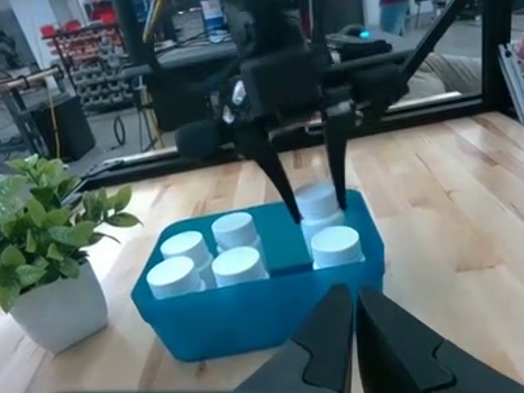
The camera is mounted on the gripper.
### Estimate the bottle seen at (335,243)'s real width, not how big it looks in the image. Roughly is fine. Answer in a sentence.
The width of the bottle seen at (335,243) is 3 cm.

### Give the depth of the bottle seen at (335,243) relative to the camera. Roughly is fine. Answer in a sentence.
The picture puts the bottle seen at (335,243) at a depth of 31 cm.

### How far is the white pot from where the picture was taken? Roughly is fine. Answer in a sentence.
Seen from the camera, the white pot lies at a depth of 35 cm.

